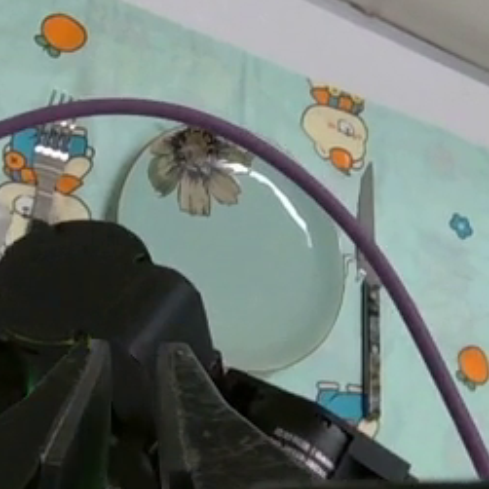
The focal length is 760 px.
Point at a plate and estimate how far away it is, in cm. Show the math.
Location: (217, 213)
Edge pixels: (160, 136), (318, 343)
Size in the image = sqrt((318 - 160)**2 + (343 - 136)**2) = 260 px
Physical size ~ 20.2 cm
Distance = focal length * physical size / size in the image = 760 * 20.2 / 260 = 59.0 cm
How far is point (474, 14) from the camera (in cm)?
76.7
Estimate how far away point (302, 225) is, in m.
0.627
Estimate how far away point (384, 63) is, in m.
0.740
